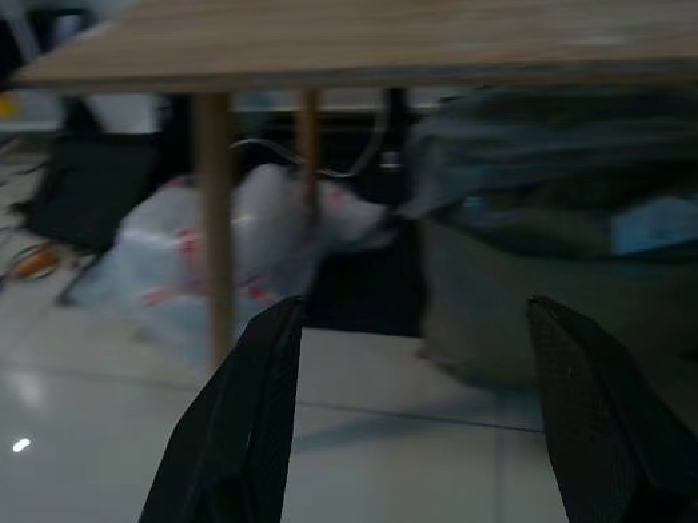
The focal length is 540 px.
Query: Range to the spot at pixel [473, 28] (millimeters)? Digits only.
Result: 462
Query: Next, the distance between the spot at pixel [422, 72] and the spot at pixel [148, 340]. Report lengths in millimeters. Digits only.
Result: 907
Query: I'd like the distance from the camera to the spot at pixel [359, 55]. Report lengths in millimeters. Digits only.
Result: 447
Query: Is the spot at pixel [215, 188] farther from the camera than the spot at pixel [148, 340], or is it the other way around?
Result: spot at pixel [148, 340]
